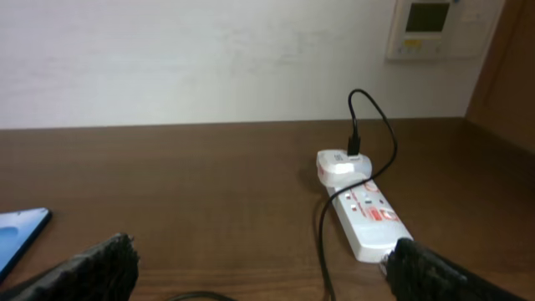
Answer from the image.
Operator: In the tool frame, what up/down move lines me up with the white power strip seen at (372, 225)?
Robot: You'd move 13.4 cm down.
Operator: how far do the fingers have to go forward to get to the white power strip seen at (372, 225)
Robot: About 17.2 cm, forward only.
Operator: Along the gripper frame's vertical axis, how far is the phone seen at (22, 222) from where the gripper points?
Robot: It's 14.7 cm down.
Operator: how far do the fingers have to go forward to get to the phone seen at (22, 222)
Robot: About 18.9 cm, forward only.
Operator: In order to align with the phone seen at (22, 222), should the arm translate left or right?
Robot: From what I can see, left.
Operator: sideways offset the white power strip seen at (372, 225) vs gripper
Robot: Should be 12.0 cm to the right.
